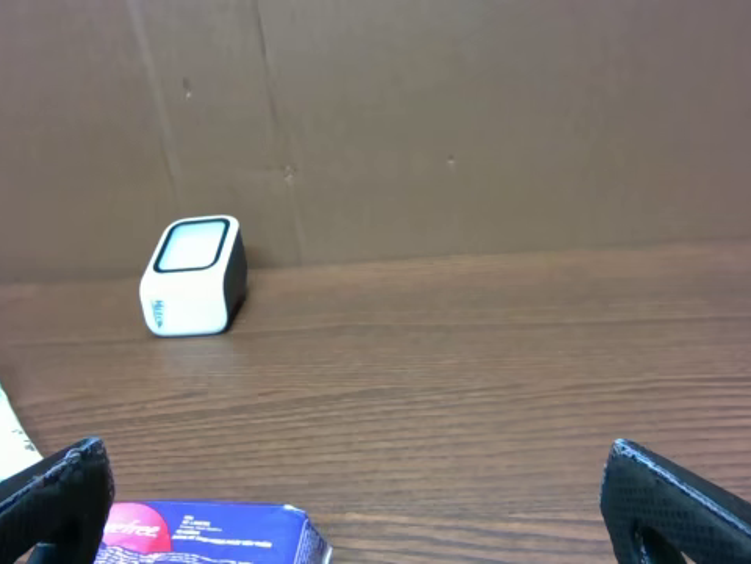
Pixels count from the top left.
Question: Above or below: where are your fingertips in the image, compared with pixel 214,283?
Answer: Below

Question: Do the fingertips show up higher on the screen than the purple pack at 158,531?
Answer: Yes

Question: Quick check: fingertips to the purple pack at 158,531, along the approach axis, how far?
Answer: 92mm

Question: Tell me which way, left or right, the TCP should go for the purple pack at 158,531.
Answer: Left

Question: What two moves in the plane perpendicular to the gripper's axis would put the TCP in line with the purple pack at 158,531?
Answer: 91mm left, 133mm down

